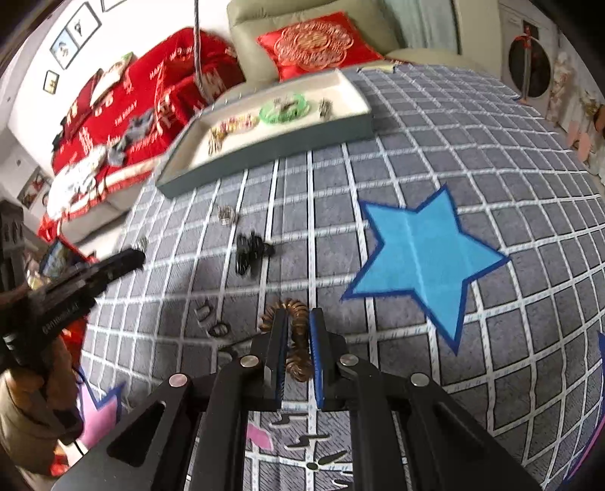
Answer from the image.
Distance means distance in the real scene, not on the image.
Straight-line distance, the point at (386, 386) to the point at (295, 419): 3 inches.
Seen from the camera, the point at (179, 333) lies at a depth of 7 inches.
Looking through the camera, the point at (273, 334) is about 4 inches away.
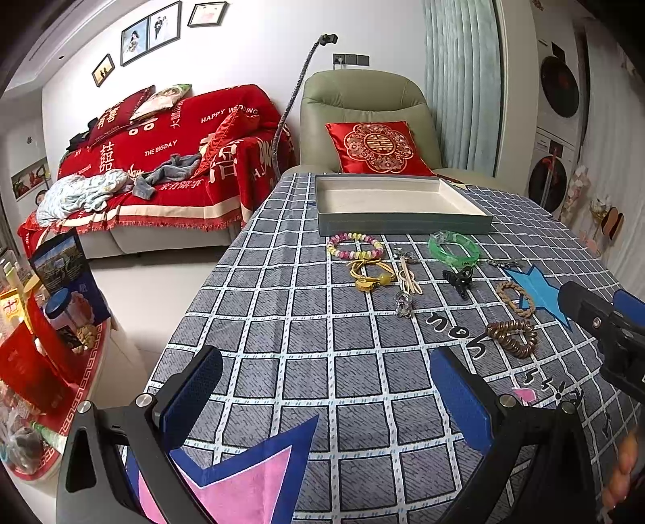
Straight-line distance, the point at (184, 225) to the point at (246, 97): 38 inches.
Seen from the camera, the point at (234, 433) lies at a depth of 5 inches.
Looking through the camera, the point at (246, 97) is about 49 inches away.
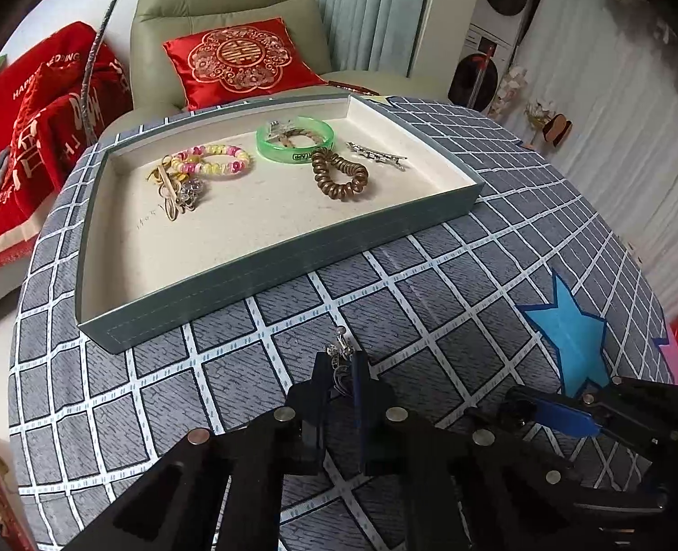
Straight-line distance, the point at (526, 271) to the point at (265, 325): 8 inches.
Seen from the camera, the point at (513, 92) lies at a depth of 55 inches.
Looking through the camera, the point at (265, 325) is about 6 inches away.
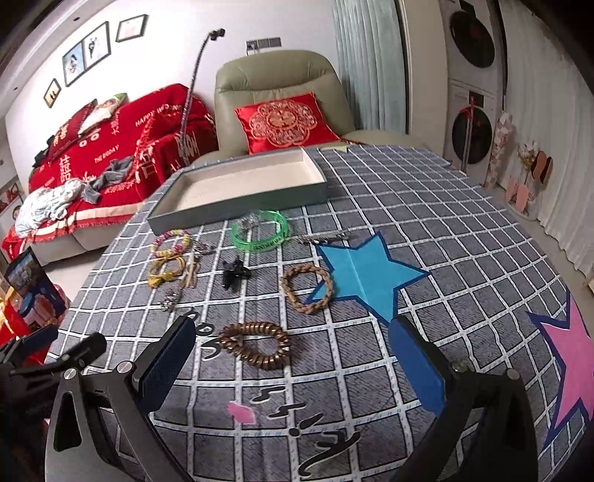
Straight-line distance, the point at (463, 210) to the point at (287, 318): 13 inches.
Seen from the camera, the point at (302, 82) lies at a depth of 41 inches.
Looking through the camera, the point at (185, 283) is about 10 inches away.
